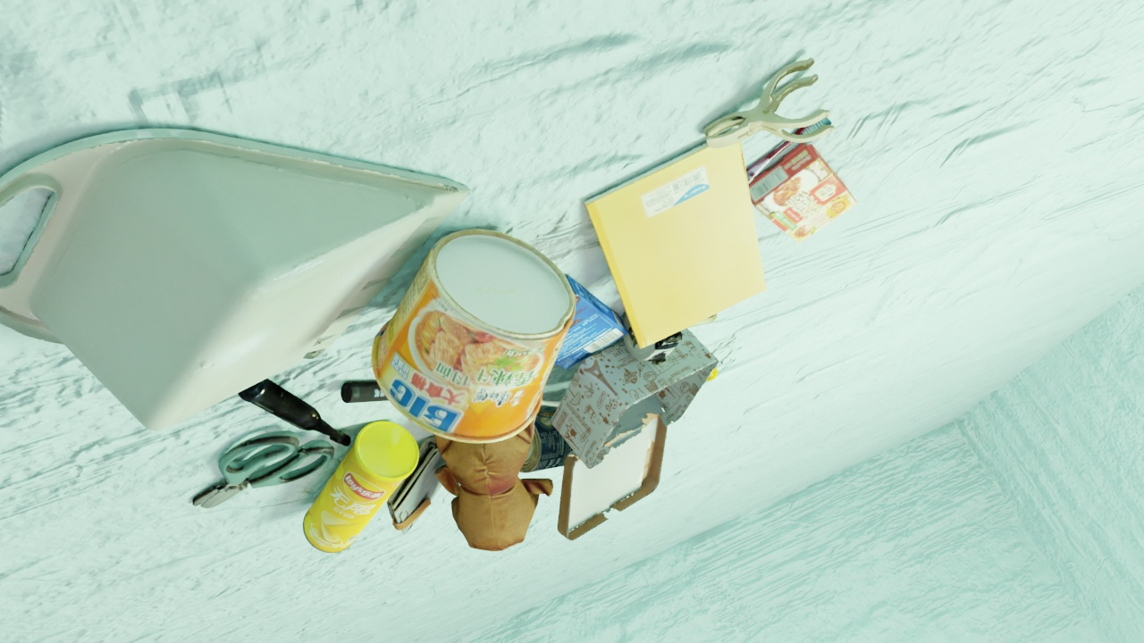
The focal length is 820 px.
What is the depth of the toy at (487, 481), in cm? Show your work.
Opposite edges: (496, 442), (496, 550)
True size across the view ≈ 13.1 cm
Size in pixels = 550 - 442 = 108 px
Depth = focal length · true size / size in pixels = 820 · 13.1 / 108 = 99.5 cm
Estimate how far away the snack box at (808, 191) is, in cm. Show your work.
Opposite edges: (763, 161), (817, 230)
True size across the view ≈ 8.8 cm
Size in pixels = √((817 - 763)² + (230 - 161)²) = 88 px
Depth = focal length · true size / size in pixels = 820 · 8.8 / 88 = 82.0 cm
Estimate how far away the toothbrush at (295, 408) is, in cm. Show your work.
Opposite edges: (244, 389), (350, 443)
True size across the view ≈ 11.4 cm
Size in pixels = √((350 - 244)² + (443 - 389)²) = 119 px
Depth = focal length · true size / size in pixels = 820 · 11.4 / 119 = 78.6 cm
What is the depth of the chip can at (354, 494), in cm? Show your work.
Opposite edges: (405, 428), (309, 542)
True size across the view ≈ 17.2 cm
Size in pixels = √((405 - 309)² + (542 - 428)²) = 149 px
Depth = focal length · true size / size in pixels = 820 · 17.2 / 149 = 94.7 cm
